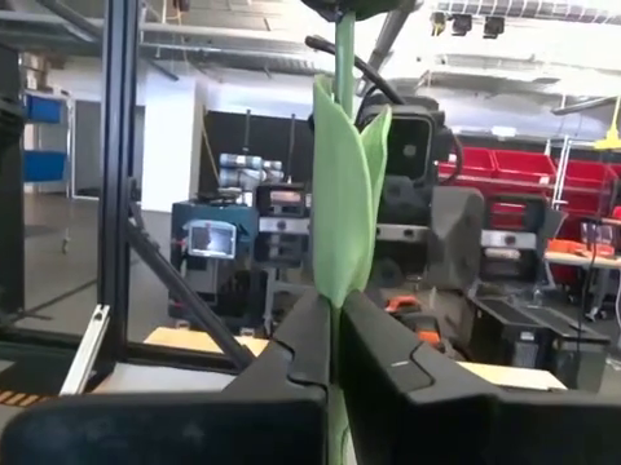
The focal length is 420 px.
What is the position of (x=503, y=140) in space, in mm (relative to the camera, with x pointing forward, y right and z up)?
(4375, 1991, 953)

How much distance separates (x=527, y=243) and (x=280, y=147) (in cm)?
412.9

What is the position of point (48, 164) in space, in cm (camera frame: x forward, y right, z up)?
(355.9, -229.6, 59.4)

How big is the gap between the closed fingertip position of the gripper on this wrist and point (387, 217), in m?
0.162

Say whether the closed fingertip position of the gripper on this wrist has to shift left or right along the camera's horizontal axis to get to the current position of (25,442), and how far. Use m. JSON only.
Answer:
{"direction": "left", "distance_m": 0.031}

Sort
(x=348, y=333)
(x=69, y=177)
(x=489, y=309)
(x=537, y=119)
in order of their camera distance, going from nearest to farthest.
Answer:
(x=348, y=333), (x=489, y=309), (x=69, y=177), (x=537, y=119)

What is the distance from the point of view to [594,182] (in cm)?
401.8

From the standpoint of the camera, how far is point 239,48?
179.73 inches

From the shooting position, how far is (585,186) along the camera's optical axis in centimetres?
403.1

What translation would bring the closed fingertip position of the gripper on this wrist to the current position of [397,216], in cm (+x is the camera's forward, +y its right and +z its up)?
(15.3, 4.7, 2.9)

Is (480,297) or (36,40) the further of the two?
(36,40)

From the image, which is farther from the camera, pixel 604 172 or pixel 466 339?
pixel 604 172

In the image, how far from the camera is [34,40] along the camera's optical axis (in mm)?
4107

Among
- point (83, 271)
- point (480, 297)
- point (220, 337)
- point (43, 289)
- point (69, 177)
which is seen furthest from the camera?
point (69, 177)

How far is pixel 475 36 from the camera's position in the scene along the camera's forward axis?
13.853 feet

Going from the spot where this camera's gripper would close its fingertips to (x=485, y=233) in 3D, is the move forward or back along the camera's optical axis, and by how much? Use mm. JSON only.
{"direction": "forward", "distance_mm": 145}

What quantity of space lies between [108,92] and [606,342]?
2.331m

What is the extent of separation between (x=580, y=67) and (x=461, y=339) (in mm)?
3406

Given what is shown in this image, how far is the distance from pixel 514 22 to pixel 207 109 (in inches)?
130.05

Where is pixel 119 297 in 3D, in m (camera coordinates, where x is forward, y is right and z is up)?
(0.593, -0.276, -0.095)

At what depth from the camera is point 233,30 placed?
4.455m

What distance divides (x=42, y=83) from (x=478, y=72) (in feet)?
14.199

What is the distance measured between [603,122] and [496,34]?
1.592 m

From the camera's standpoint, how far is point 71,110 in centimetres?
367.5

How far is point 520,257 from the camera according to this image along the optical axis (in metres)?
0.255

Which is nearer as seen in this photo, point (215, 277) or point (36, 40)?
point (215, 277)

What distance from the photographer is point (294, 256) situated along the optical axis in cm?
27.6
